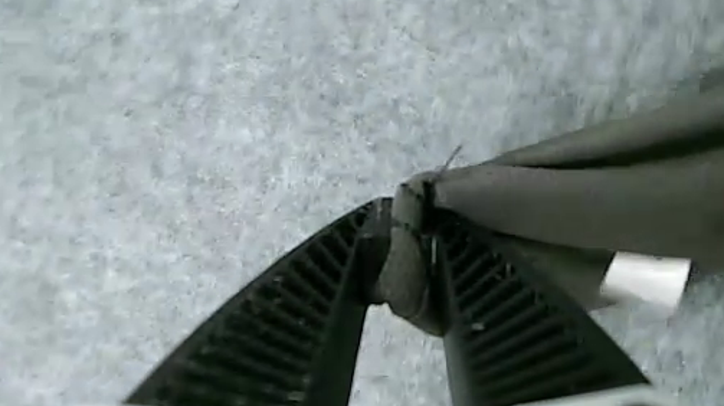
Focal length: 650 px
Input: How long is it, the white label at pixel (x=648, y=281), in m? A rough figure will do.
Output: It comes to about 0.02 m.
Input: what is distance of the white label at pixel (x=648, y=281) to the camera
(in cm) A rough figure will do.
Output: It's 15 cm away.
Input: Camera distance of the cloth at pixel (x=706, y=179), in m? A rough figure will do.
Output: Maybe 0.14 m.
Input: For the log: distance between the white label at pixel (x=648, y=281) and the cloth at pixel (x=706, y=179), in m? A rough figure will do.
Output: ~0.03 m
